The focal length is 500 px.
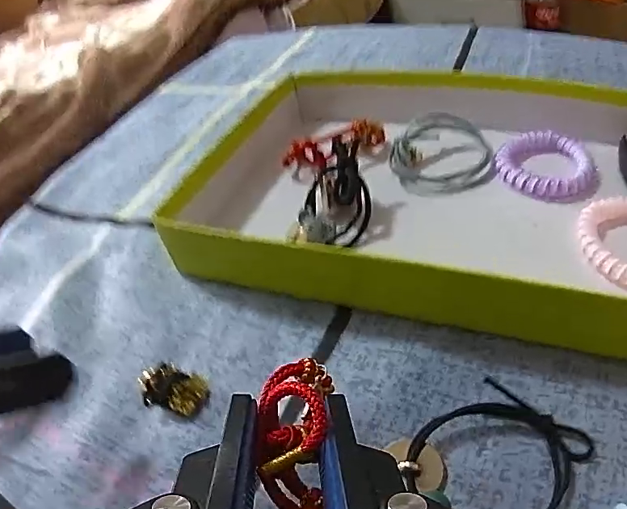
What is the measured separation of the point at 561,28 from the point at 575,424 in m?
1.576

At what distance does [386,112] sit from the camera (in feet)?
0.956

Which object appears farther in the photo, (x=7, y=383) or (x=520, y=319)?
(x=520, y=319)

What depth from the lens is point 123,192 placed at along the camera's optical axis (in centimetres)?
30.2

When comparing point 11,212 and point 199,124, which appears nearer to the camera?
point 199,124

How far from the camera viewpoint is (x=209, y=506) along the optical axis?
0.243 feet

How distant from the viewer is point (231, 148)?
261 millimetres

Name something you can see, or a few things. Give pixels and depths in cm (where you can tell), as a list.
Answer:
- green tray (497, 301): 15.6 cm
- red braided cord bracelet (292, 419)
- purple coil (545, 164): 23.4 cm
- black cord necklace (497, 439)

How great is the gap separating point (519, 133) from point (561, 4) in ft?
4.545

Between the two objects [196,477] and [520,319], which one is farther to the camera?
[520,319]

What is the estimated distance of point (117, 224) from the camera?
276mm

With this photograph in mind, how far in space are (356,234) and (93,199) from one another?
0.615 ft

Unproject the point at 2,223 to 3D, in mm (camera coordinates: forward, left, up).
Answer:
(502, 363, 42)

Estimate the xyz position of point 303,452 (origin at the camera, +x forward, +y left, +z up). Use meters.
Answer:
(0.103, 0.002, -0.043)

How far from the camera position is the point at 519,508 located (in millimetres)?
126

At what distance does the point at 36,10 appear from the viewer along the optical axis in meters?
1.835

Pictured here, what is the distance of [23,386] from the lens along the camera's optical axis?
0.139m

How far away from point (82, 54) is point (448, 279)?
2.938ft
